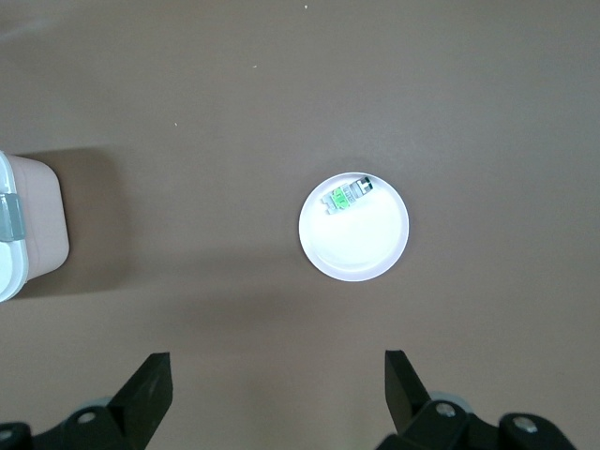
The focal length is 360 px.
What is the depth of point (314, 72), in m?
0.61
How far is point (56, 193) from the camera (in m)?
0.62
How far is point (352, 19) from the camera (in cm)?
59.9
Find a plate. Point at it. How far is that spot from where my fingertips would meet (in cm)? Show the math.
Where the fingertips would meet: at (278, 358), depth ~ 16.4 cm
Plate: at (352, 244), depth ~ 63.1 cm
Forward = object depth - fingertip depth = 63.1 - 16.4 = 46.7 cm
Right of the fingertips ~ 9.9 cm
Down from the fingertips ~ -2.9 cm
Total distance = sqrt(forward**2 + right**2 + down**2) = sqrt(46.7**2 + 9.9**2 + (-2.9)**2) = 47.8 cm
